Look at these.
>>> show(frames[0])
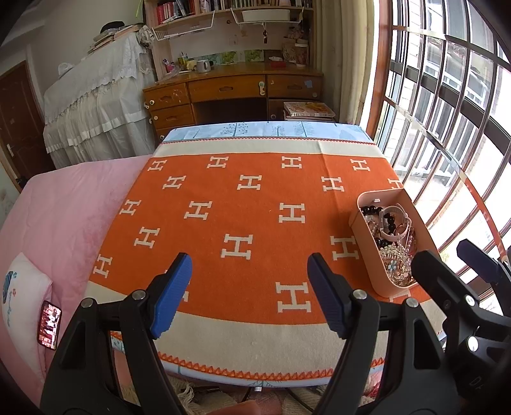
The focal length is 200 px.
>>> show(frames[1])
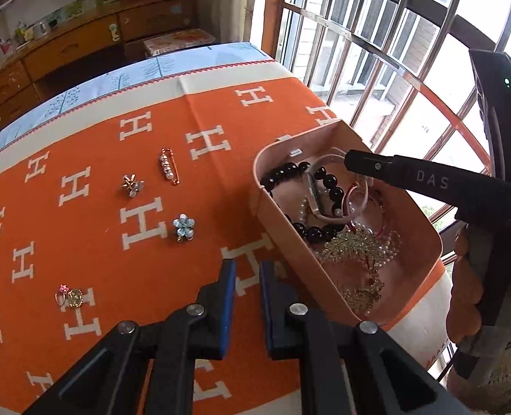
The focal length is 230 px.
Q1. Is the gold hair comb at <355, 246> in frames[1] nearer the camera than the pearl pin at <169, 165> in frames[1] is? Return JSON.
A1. {"value": true}

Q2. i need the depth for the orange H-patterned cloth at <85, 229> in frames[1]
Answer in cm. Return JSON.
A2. {"value_cm": 18.7}

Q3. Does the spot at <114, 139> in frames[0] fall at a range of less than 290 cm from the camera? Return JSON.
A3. {"value": true}

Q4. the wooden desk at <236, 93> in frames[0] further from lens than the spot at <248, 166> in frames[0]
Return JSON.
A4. {"value": true}

